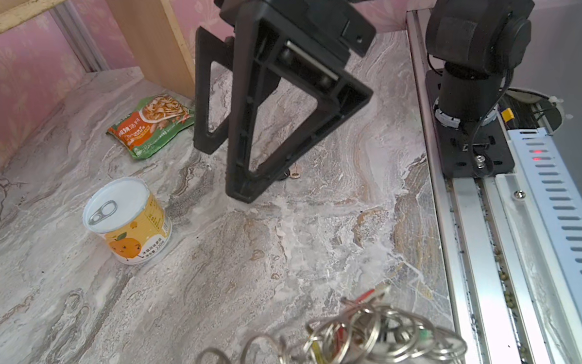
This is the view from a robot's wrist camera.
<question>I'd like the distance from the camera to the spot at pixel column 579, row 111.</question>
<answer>40.4 centimeters.</answer>
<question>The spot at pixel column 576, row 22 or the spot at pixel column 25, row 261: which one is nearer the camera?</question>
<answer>The spot at pixel column 25, row 261 is nearer.</answer>
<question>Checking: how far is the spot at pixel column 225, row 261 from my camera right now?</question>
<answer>Roughly 35.4 centimeters from the viewpoint.</answer>
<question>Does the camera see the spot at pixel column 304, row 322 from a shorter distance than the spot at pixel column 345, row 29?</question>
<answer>No.</answer>
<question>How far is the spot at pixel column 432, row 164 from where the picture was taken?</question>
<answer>I'd say 39.5 centimeters.</answer>
